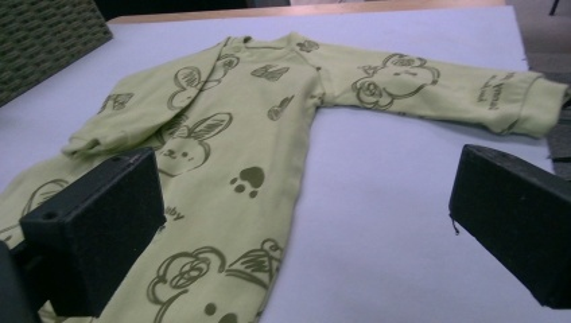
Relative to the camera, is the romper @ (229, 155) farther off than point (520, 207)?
Yes.
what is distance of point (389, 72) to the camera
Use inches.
10.3 inches, roughly.
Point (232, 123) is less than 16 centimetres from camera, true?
No.
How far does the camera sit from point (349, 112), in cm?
The depth is 25.0 centimetres.
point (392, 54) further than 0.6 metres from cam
No.
